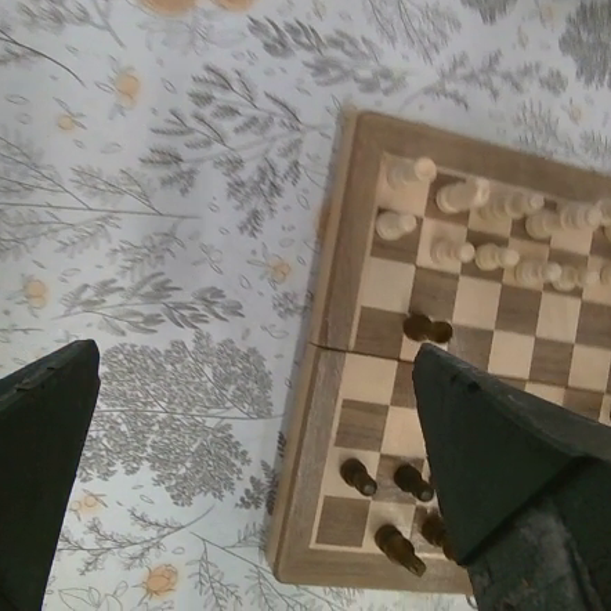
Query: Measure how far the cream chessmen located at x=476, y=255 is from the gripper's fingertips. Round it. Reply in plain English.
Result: The Euclidean distance from the gripper fingertips to the cream chessmen located at x=476, y=255 is 9 in.
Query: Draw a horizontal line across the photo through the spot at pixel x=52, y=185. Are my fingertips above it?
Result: No.
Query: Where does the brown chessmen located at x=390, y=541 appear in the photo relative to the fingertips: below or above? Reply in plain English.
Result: The brown chessmen located at x=390, y=541 appears below the fingertips in the photo.
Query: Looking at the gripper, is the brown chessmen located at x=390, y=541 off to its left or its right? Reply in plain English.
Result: The brown chessmen located at x=390, y=541 lies to the gripper's right.
